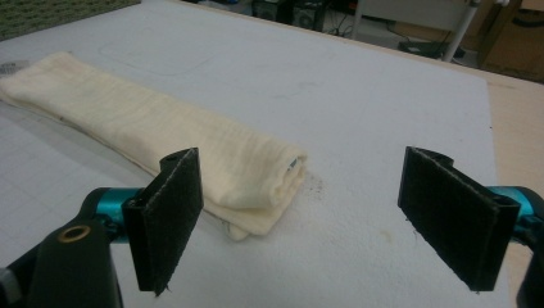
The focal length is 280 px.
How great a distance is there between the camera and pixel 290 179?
172mm

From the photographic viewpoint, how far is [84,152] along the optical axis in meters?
0.227

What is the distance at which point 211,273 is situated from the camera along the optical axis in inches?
6.30

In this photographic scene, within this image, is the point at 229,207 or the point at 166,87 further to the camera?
the point at 166,87

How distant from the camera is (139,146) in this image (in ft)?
0.652

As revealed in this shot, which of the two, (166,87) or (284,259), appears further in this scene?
(166,87)

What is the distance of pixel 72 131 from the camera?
0.801ft

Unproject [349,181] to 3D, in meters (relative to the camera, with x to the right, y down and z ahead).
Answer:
(0.061, 0.022, 0.218)

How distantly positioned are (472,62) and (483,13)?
33.4cm

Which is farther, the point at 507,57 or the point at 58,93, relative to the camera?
the point at 507,57

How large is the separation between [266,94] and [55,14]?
365 mm

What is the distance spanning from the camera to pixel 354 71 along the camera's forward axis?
358mm

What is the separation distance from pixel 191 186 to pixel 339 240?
119mm

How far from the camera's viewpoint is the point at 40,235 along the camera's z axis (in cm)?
17.2

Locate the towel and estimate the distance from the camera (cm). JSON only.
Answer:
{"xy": [141, 121], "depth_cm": 22.7}

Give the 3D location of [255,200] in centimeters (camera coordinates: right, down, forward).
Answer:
(-0.9, 2.7, 16.0)

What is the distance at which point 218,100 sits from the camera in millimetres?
293

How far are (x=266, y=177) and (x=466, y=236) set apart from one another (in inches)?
4.43
